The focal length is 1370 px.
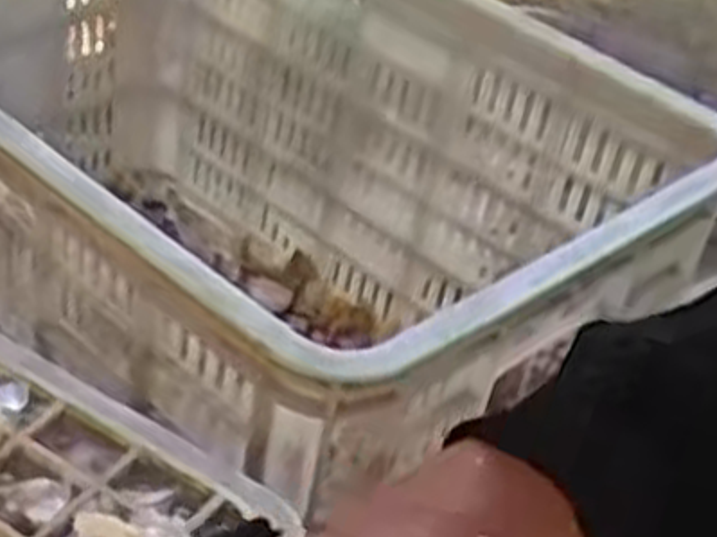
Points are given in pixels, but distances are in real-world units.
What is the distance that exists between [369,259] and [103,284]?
0.362 meters

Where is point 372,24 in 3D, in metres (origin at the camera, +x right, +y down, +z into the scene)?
(0.009, -0.161, 0.921)

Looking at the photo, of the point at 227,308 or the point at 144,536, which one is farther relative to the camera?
the point at 227,308

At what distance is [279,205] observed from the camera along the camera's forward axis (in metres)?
1.055

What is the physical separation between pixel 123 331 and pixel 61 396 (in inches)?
4.59

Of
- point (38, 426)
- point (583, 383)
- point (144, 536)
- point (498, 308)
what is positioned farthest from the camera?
point (498, 308)

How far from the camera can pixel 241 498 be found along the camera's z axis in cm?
54.5

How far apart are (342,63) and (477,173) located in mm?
125

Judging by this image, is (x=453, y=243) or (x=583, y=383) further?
(x=453, y=243)

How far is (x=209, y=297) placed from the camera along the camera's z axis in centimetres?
61.9

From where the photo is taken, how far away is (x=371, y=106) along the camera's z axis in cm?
95.7

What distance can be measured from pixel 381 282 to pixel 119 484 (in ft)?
1.600

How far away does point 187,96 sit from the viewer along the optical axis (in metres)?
1.048

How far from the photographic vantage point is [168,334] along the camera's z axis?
660mm

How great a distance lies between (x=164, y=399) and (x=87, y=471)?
137 mm

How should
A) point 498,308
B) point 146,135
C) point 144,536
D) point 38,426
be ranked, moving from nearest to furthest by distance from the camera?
point 144,536 → point 38,426 → point 498,308 → point 146,135

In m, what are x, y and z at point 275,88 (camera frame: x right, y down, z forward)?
(-0.061, -0.130, 1.002)

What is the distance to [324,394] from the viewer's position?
60.1 cm

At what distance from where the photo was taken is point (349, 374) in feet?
1.938

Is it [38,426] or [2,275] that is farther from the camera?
[2,275]

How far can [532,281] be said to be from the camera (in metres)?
0.634

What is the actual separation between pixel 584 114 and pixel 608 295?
140 millimetres

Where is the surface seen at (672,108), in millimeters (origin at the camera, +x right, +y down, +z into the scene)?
(175, -89, 797)
